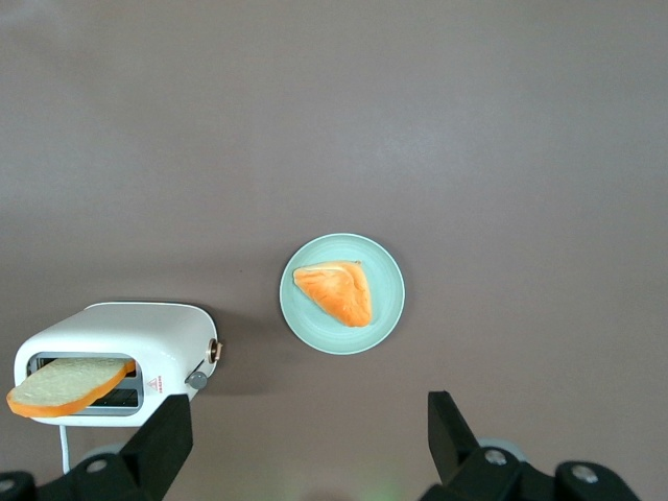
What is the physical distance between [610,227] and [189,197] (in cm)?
68.8

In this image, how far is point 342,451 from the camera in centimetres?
71.0

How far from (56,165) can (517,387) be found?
2.790ft

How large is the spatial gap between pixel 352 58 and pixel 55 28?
1.492 feet

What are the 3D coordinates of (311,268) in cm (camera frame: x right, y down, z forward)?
(-4.3, 2.7, 64.1)

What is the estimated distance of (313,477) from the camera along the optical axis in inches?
28.24

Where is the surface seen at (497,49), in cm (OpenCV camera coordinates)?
(24.5, -31.3, 61.6)

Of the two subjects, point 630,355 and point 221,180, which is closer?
point 221,180

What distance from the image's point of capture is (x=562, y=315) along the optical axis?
0.68 meters

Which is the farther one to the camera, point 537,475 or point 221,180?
point 221,180

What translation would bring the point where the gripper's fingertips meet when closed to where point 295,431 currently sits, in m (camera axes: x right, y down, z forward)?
(-0.065, 0.263, 0.549)

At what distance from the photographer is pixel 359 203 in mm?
648

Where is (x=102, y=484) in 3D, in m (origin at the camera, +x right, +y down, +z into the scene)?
(-0.050, 0.050, 0.085)

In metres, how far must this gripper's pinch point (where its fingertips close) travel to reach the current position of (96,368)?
0.48

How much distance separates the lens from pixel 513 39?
614mm

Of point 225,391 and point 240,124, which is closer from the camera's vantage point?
point 240,124

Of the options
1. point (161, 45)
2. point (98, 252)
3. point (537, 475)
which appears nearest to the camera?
point (537, 475)

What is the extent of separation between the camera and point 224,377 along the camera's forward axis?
689mm

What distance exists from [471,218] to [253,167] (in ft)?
1.18

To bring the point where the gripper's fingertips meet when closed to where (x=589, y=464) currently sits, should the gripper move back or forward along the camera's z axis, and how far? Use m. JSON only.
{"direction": "back", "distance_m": 0.064}

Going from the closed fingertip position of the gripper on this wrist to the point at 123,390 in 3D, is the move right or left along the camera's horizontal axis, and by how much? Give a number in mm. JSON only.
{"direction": "left", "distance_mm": 286}

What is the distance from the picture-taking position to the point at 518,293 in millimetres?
671

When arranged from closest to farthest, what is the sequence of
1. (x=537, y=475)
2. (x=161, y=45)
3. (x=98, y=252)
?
1. (x=537, y=475)
2. (x=161, y=45)
3. (x=98, y=252)

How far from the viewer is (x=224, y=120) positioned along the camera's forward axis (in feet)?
2.06

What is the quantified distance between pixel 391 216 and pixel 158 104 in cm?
40.8

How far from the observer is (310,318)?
669 millimetres

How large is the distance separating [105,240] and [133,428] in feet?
1.09
